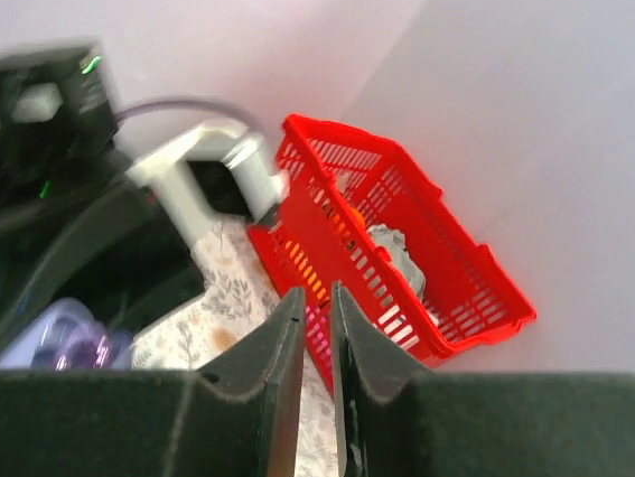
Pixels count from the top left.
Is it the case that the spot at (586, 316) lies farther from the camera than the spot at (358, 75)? No.
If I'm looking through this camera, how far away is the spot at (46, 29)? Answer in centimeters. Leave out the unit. 61.9
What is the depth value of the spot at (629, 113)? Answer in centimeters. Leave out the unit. 63.7
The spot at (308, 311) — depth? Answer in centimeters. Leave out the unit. 70.8
